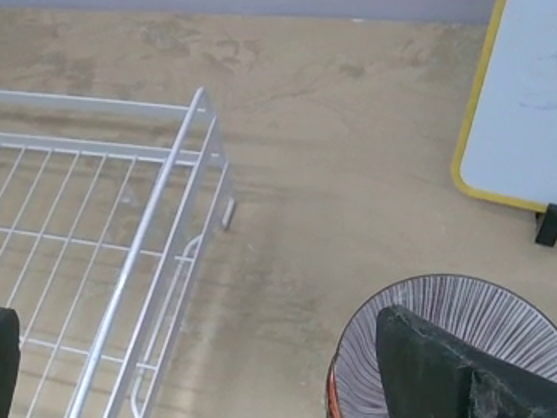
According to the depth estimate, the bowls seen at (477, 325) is 337 millimetres from the camera.
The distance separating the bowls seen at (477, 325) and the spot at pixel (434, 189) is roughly 201 millimetres.
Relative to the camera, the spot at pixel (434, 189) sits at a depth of 522 millimetres.
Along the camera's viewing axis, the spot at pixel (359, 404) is 301 millimetres out.
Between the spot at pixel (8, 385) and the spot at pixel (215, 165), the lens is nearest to the spot at pixel (8, 385).
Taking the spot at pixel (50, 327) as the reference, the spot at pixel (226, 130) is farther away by 97 millimetres.
